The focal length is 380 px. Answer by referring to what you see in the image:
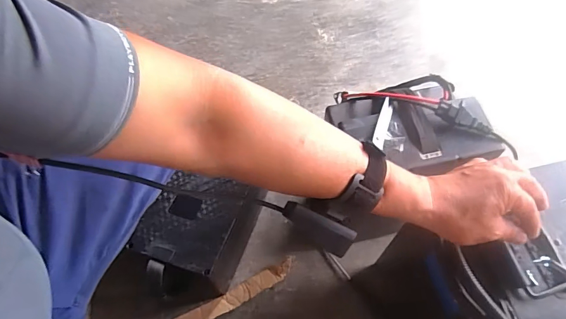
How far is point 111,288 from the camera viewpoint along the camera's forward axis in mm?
704

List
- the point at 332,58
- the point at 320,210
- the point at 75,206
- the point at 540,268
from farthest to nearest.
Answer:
the point at 332,58
the point at 75,206
the point at 540,268
the point at 320,210

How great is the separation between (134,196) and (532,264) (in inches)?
19.31

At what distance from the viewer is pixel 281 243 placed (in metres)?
0.765

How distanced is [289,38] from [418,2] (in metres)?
0.425

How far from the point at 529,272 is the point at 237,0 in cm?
103.9

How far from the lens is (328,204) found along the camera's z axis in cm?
34.5

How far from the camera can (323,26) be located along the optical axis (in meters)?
1.073

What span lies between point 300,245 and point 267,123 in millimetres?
511

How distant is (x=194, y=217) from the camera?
2.095 ft

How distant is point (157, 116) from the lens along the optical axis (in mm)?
259

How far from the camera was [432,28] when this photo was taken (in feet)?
3.459

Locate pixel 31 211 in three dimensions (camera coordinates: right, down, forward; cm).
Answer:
(-30.1, 6.3, 47.7)

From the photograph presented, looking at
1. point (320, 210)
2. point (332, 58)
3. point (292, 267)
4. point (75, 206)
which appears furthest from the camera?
point (332, 58)

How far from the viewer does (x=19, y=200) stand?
473 mm

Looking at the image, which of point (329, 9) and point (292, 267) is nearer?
point (292, 267)

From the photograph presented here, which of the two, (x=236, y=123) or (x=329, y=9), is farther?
(x=329, y=9)

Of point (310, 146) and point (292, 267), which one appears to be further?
point (292, 267)

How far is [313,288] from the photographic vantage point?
715 millimetres

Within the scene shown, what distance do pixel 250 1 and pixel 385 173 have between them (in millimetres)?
950

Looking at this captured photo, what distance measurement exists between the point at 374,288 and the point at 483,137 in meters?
0.343

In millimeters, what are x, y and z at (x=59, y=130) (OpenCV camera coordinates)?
(-126, -17, 225)

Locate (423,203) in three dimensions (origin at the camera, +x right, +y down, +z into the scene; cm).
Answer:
(13.0, 4.1, 33.9)
